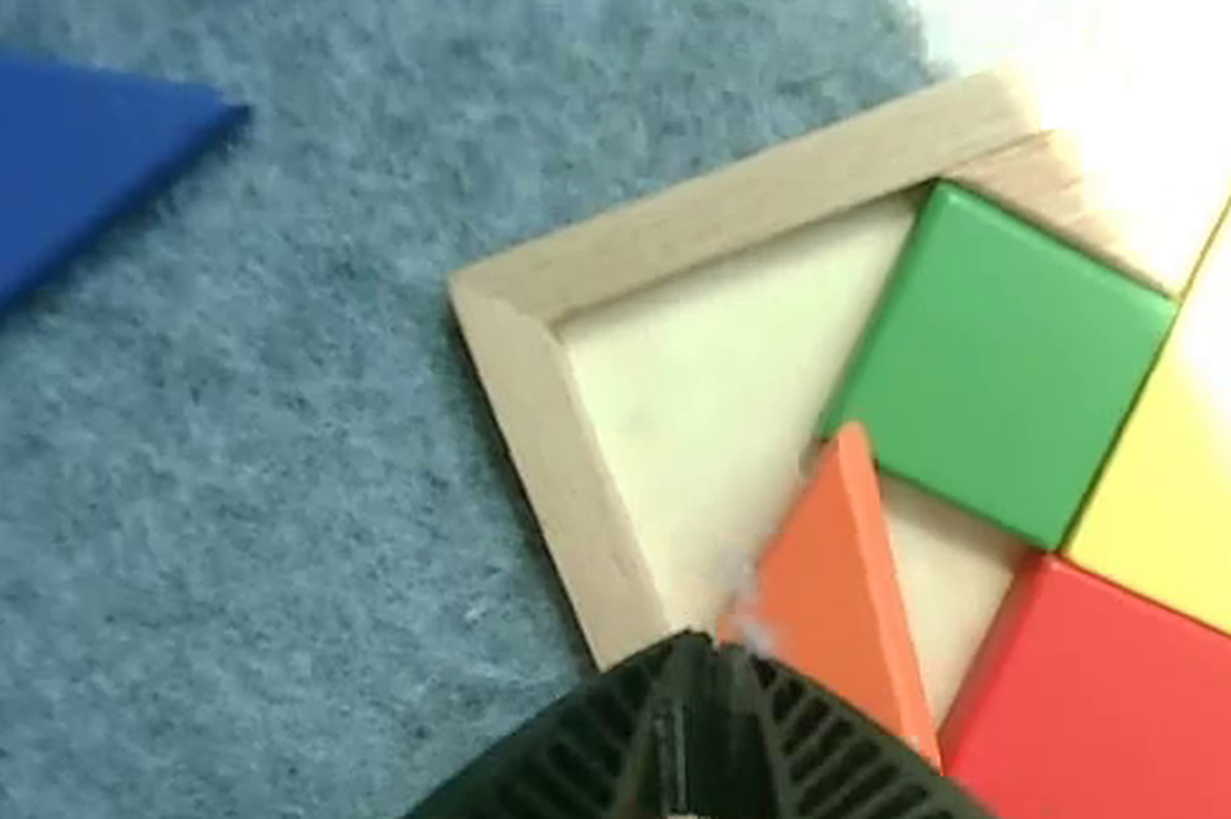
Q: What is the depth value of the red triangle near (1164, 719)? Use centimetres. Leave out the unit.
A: 15.4
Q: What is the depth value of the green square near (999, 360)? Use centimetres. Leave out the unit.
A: 14.6
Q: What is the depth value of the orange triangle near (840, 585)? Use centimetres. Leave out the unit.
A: 14.1
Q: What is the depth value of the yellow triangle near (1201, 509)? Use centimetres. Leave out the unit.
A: 15.1
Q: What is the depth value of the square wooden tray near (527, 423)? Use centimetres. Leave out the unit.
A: 14.6
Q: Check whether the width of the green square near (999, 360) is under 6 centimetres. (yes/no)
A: yes
